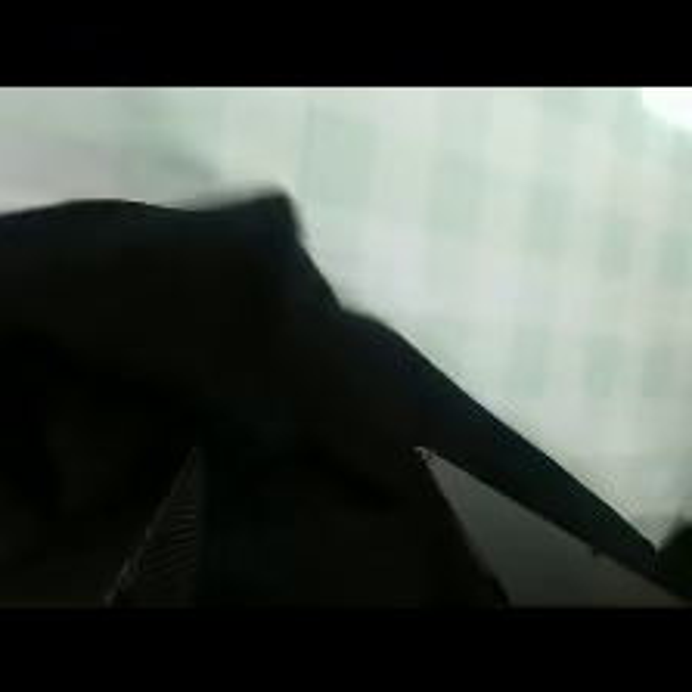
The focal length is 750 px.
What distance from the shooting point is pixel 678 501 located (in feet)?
1.811

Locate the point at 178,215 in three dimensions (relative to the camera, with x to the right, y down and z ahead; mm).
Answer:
(-60, -47, 266)

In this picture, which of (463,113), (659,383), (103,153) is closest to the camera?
(103,153)

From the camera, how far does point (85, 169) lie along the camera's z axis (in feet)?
0.815

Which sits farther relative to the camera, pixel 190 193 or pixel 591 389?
pixel 591 389

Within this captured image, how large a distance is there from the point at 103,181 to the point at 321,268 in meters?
0.099

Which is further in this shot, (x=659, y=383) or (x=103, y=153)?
(x=659, y=383)

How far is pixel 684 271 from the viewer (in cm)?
53.3

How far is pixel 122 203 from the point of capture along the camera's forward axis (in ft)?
0.845

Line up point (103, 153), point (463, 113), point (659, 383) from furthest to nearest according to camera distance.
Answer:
point (659, 383) → point (463, 113) → point (103, 153)

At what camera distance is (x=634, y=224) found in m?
0.485

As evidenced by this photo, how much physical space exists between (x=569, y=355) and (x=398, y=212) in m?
0.161

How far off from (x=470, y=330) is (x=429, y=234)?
0.185 feet

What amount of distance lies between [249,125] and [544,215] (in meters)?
0.197

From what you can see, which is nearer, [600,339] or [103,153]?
[103,153]

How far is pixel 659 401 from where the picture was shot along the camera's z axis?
52.2 cm

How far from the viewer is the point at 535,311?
42.0 cm

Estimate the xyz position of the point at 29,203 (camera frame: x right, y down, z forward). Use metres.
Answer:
(-0.101, -0.046, 0.237)

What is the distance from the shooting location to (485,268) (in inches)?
15.34

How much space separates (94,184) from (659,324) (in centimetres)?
39.9

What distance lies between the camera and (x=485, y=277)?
390 millimetres

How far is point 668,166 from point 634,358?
0.435 ft

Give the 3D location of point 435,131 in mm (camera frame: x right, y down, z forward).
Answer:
(43, -103, 361)
